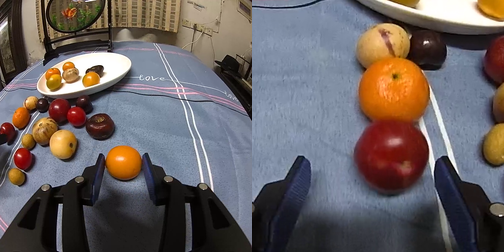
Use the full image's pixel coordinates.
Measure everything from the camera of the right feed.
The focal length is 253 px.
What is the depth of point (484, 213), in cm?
7.5
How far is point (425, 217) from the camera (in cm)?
12.7
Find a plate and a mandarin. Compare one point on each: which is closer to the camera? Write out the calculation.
Plate: pixel (453, 20), depth ≈ 18.7 cm
Mandarin: pixel (394, 89), depth ≈ 14.4 cm
Depths: 14.4 < 18.7
Closer to the camera: mandarin
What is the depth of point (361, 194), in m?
0.134
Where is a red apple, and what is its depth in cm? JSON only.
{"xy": [392, 155], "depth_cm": 11.6}
